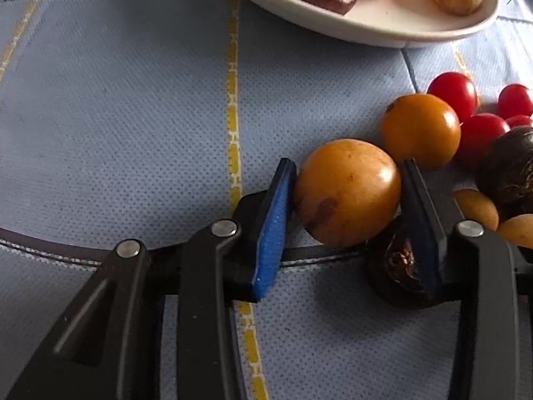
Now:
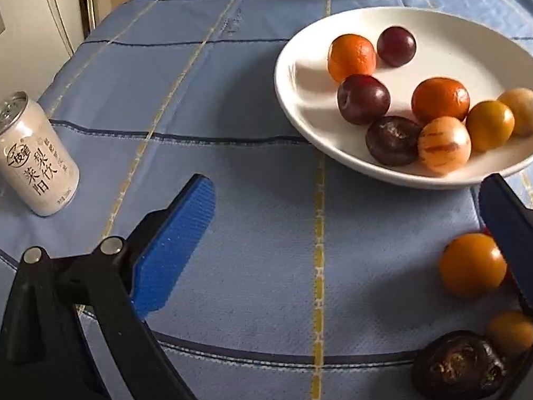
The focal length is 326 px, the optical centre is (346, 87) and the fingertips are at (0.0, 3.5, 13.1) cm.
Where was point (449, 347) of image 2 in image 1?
[406, 236]
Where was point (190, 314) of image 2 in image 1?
[80, 203]
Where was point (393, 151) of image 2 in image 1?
out of view
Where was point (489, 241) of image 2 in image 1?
[441, 102]
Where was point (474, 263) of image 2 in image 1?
[425, 125]
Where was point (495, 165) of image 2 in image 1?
[434, 30]
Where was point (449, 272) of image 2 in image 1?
[395, 137]
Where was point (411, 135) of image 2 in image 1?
out of view
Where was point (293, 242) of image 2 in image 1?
[202, 100]
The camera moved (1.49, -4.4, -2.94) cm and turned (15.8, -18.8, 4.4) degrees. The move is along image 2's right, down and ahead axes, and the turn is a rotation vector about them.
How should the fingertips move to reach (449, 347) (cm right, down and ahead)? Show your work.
Match in image 1: (406, 236)
Lens distortion: too large to triangulate
Depth by eye: about 11.5 cm
Right of the camera: about 5.1 cm
Down from the camera: about 12.7 cm
Offset = (right, down, depth) - fingertips = (5.1, 12.7, 11.5) - (0.0, 3.5, 13.1) = (5.1, 9.2, -1.6) cm
Would closing now pinch that exact spot? no
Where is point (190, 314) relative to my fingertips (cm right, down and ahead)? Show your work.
Match in image 1: (80, 203)
Lens distortion: too large to triangulate
Depth by eye: about 13.8 cm
Right of the camera: about -9.0 cm
Down from the camera: about 13.0 cm
Offset = (right, down, depth) - fingertips = (-9.0, 13.0, 13.8) - (0.0, 3.5, 13.1) = (-9.0, 9.5, 0.7) cm
Would closing now pinch that exact spot? no
